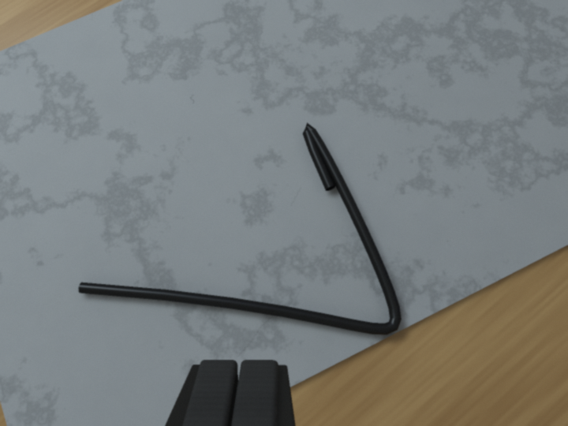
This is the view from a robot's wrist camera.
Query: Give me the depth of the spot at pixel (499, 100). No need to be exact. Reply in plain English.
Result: Looks like 27 centimeters.
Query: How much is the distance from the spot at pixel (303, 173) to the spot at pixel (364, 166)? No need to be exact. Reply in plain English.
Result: ~3 centimeters
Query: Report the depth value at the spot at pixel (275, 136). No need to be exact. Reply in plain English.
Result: That's 27 centimeters.
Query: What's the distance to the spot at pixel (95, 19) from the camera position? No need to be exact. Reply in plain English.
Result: Looks like 30 centimeters.
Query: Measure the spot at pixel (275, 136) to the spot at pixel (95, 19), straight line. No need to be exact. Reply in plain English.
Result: The distance is about 14 centimeters.
